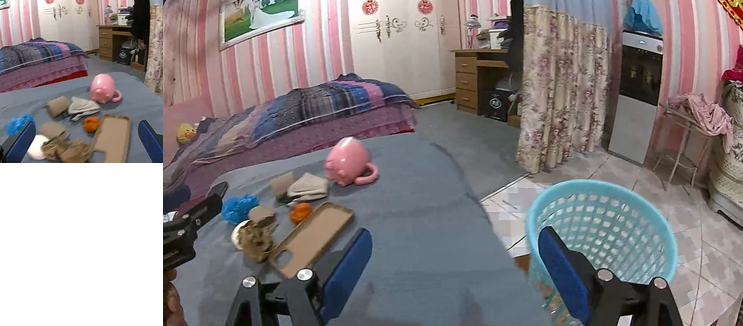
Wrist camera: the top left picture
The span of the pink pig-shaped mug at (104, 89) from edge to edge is 8 centimeters.
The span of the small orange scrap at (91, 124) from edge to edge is 4 centimeters.
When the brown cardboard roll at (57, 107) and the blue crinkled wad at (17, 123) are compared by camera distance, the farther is the brown cardboard roll.
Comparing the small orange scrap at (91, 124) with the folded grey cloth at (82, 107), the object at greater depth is the folded grey cloth.
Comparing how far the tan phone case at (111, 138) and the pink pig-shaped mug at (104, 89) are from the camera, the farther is the pink pig-shaped mug.
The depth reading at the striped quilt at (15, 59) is 104 centimeters.
